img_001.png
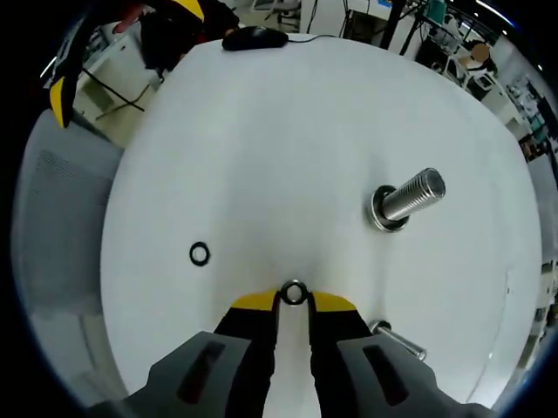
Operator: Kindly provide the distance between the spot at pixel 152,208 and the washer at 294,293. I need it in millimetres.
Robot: 139mm
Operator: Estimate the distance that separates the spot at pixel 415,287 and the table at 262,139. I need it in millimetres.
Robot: 183mm
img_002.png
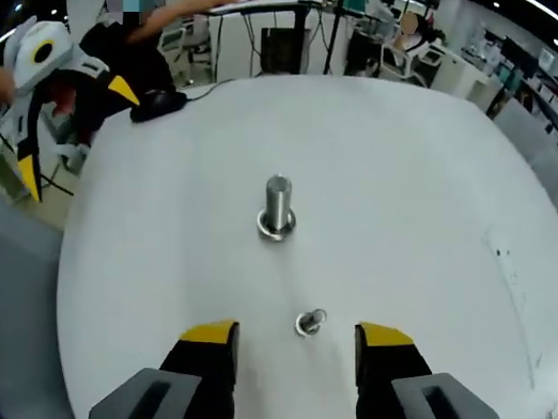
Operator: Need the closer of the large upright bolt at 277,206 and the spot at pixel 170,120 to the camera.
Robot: the large upright bolt at 277,206
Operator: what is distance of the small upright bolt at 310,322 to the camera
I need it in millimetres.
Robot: 153mm
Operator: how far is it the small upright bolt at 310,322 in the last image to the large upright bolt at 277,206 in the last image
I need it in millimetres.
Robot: 91mm
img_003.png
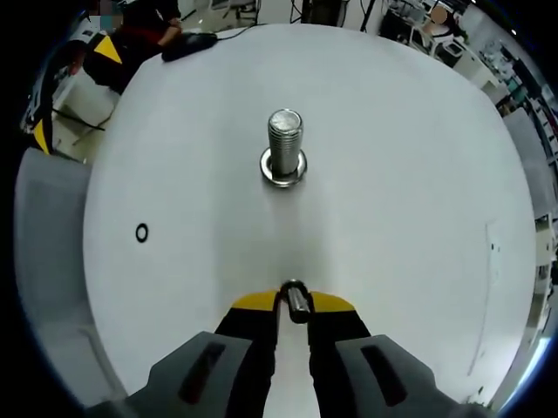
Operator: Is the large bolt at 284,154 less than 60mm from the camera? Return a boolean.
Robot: false
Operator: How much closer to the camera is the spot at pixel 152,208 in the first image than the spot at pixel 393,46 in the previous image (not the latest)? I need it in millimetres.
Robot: 1178mm
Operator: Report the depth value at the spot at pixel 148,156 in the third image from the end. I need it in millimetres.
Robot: 150mm
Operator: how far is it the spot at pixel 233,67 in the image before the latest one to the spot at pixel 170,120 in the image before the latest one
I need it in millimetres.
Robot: 1621mm
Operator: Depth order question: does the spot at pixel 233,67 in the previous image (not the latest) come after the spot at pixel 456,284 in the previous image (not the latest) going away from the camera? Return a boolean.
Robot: true
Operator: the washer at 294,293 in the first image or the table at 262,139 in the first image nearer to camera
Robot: the washer
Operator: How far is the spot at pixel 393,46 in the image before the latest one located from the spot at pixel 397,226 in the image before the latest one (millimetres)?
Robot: 1909mm
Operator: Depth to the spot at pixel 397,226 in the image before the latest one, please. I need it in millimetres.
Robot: 225mm
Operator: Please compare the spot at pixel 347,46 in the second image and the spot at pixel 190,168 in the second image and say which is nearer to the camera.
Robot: the spot at pixel 190,168 in the second image
